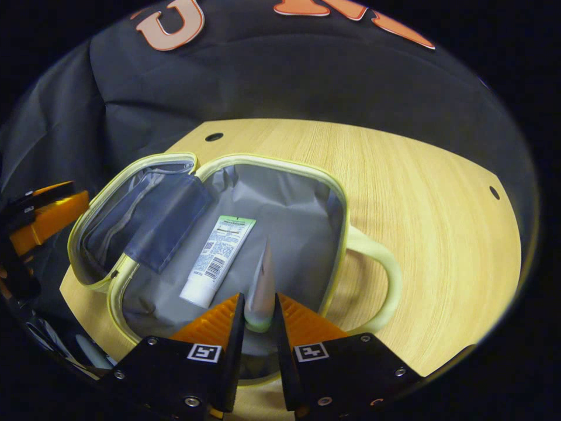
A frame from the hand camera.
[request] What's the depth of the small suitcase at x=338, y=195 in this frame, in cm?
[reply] 21.5 centimeters
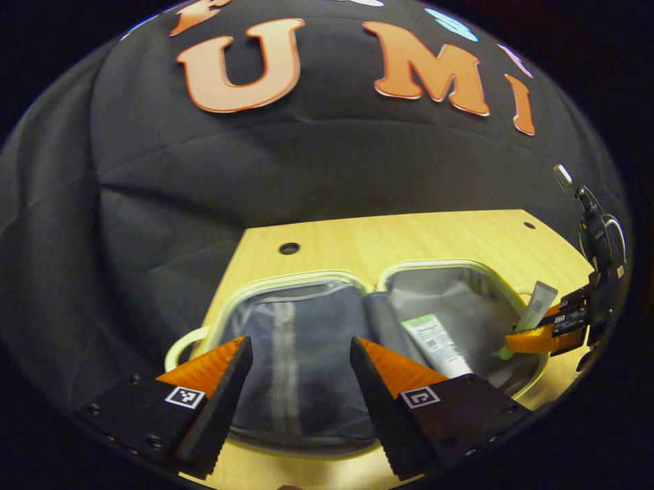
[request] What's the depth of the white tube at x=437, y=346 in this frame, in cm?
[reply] 25.5 centimeters
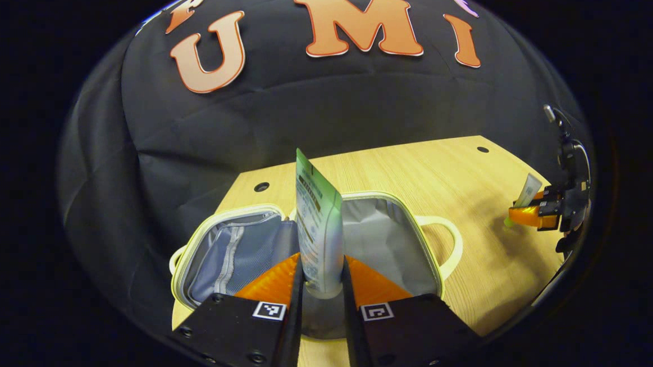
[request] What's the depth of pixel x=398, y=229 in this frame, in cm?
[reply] 31.6 centimeters
